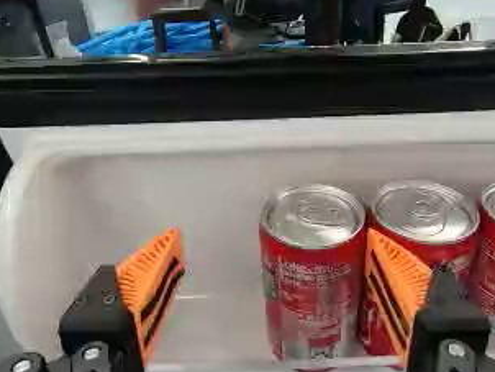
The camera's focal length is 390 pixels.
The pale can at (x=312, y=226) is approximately 0.050 m in width.
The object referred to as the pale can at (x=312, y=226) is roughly 0.099 m long.
